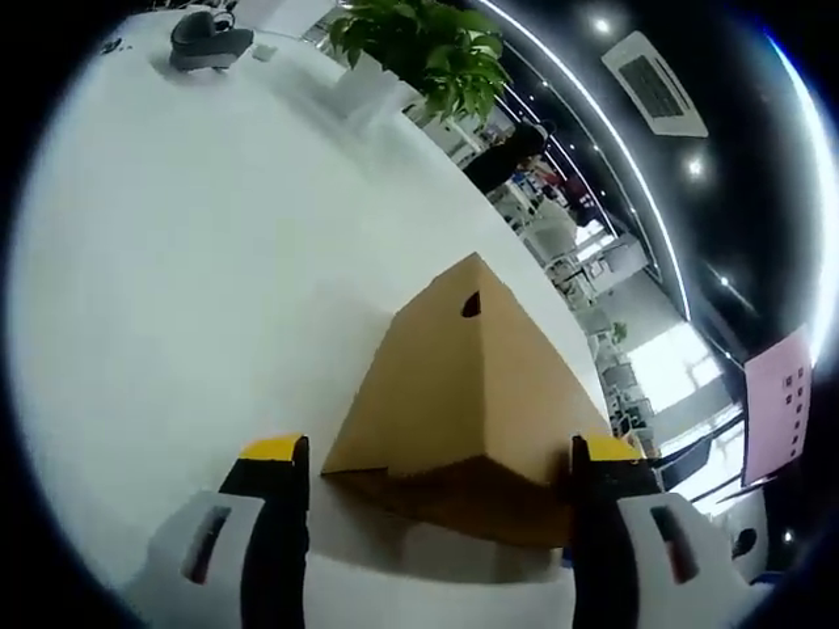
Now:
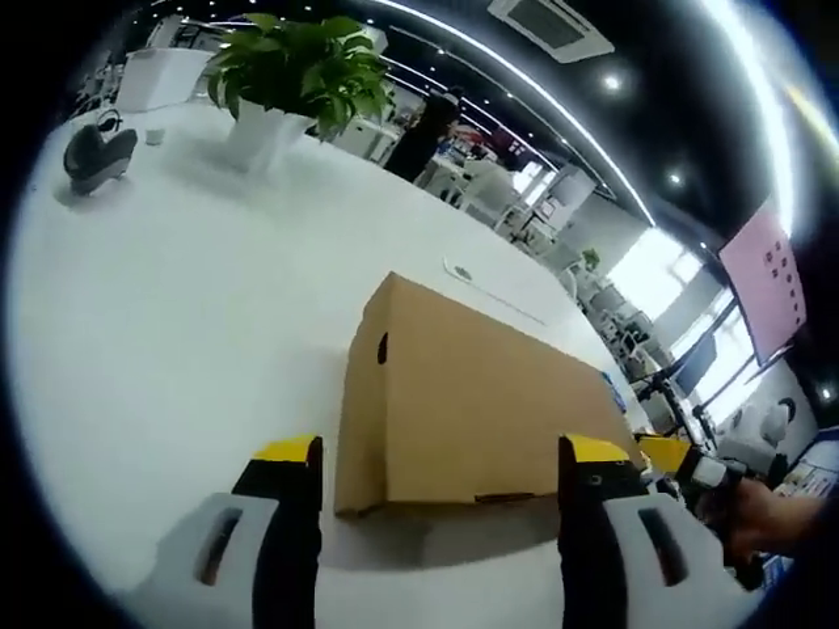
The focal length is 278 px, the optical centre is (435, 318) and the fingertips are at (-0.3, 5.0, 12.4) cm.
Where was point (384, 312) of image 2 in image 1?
[471, 278]
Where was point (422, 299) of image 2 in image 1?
[497, 288]
